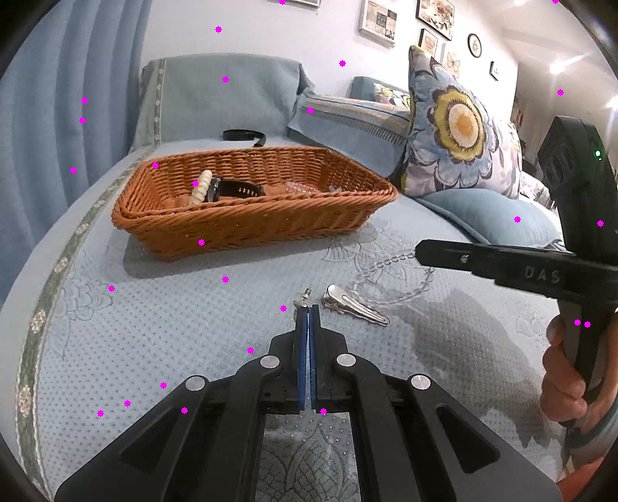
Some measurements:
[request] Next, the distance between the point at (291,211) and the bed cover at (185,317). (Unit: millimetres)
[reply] The direct distance between the point at (291,211) and the bed cover at (185,317) works out to 124 millimetres.
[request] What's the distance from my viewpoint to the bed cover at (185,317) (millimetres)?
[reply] In this image, the depth of the bed cover at (185,317) is roughly 155 millimetres.
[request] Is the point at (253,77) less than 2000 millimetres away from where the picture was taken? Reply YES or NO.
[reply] YES
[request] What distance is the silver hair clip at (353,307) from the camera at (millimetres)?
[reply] In camera coordinates, the silver hair clip at (353,307) has a depth of 180 millimetres.
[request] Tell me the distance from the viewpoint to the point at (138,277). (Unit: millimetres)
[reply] From the viewpoint of this photo, the point at (138,277) is 175 millimetres away.
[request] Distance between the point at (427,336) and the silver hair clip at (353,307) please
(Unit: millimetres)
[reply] The estimated distance from the silver hair clip at (353,307) to the point at (427,336) is 68 millimetres.
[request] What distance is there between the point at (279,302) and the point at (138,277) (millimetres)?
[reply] A string stretched from the point at (279,302) to the point at (138,277) would measure 133 millimetres.
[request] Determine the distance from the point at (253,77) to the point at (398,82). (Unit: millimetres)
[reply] The vector from the point at (253,77) to the point at (398,82) has a length of 1084 millimetres.
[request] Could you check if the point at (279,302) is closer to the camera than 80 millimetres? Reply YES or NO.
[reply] NO
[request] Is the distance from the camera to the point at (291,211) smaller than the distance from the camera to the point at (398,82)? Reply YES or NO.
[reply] YES
